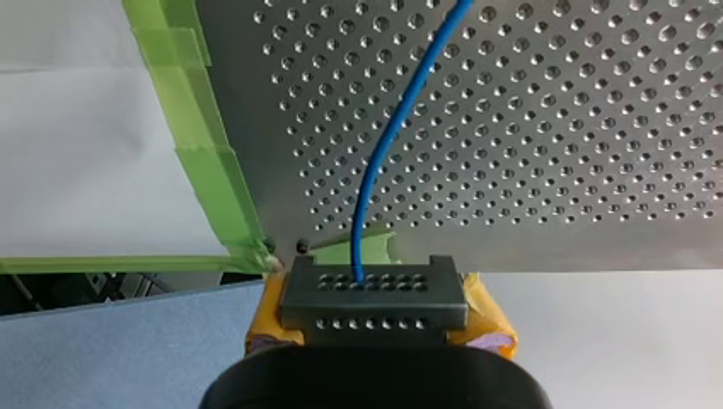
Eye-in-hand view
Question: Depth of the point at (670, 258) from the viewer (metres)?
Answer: 0.428

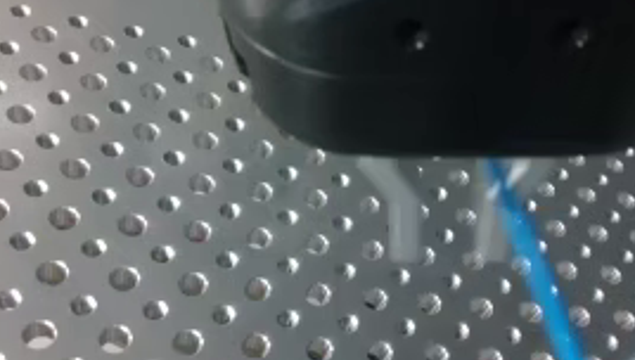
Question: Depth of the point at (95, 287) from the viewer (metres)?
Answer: 0.224

